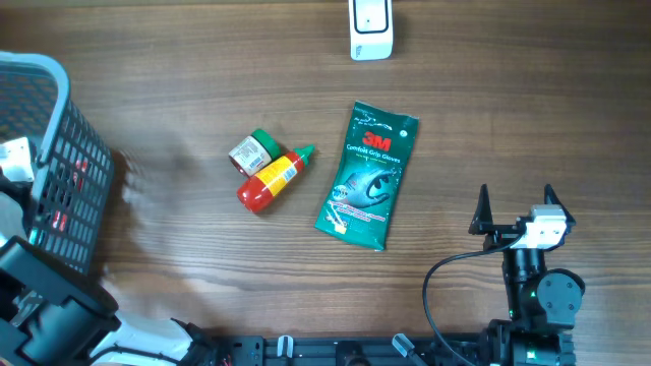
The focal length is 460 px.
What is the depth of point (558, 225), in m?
0.694
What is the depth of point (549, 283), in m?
0.588
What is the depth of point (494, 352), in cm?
66.0
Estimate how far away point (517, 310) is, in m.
0.657
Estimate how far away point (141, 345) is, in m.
0.572
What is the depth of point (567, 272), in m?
0.593
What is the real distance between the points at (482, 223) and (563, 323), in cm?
17.4
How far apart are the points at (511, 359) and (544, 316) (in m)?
0.094
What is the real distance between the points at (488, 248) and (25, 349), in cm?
61.2
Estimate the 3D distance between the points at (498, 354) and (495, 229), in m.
0.175
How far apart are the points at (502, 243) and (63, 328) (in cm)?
57.5
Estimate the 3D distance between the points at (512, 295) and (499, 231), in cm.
9.3
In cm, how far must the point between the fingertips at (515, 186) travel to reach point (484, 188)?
5.2
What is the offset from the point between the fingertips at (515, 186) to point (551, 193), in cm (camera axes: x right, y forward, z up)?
4.7, -2.4, -1.1
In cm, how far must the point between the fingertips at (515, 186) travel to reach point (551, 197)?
5.5
